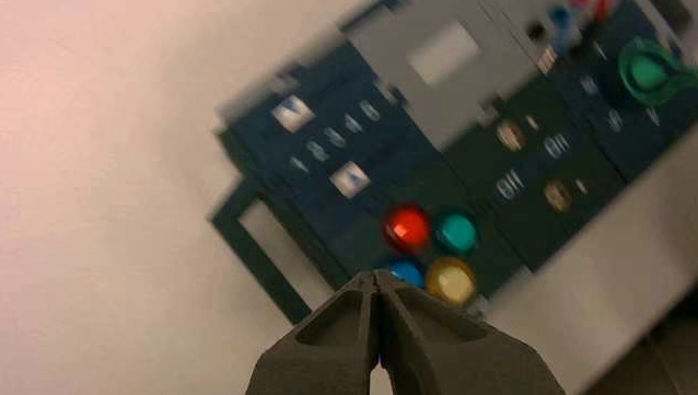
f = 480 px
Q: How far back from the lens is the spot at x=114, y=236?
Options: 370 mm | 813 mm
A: 370 mm
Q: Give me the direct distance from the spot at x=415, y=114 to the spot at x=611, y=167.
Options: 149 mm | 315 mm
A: 149 mm
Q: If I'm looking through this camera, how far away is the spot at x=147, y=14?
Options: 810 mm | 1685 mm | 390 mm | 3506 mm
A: 390 mm
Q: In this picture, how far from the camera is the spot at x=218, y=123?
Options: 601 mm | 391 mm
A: 391 mm
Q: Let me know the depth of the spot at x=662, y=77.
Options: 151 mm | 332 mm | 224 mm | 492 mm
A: 332 mm
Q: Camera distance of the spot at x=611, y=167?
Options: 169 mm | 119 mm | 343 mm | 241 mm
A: 343 mm
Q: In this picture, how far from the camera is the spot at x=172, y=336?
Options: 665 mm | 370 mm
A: 370 mm
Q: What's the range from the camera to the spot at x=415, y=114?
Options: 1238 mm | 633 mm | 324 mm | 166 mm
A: 324 mm
